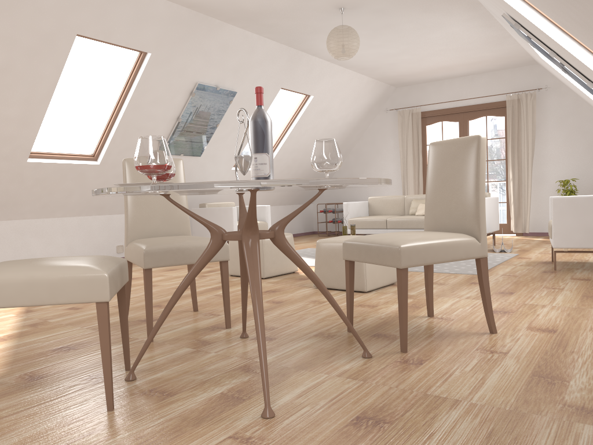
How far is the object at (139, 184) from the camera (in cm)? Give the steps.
Edge pixels: (114, 185), (173, 183)
Physical span: about 23.5 cm
Span in the image = sqrt((173 - 114)^2 + (185 - 183)^2) = 59 px
Focal length: about 510 px
Distance = focal length * physical span / span in the image = 510 * 23.5 / 59 = 203.1 cm
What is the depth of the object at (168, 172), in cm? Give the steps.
Edge pixels: (171, 155), (156, 181)
Physical span: about 13.9 cm
Span in the image = sqrt((171 - 156)^2 + (181 - 155)^2) = 30 px
Distance = focal length * physical span / span in the image = 510 * 13.9 / 30 = 236.3 cm
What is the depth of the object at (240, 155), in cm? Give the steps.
Edge pixels: (243, 108), (242, 175)
Physical span: about 27.8 cm
Span in the image = sqrt((243 - 242)^2 + (175 - 108)^2) = 67 px
Distance = focal length * physical span / span in the image = 510 * 27.8 / 67 = 211.6 cm
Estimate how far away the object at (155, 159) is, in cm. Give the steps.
Edge pixels: (153, 135), (153, 183)
Physical span: about 17.3 cm
Span in the image = 183 - 135 = 48 px
Distance = focal length * physical span / span in the image = 510 * 17.3 / 48 = 183.8 cm
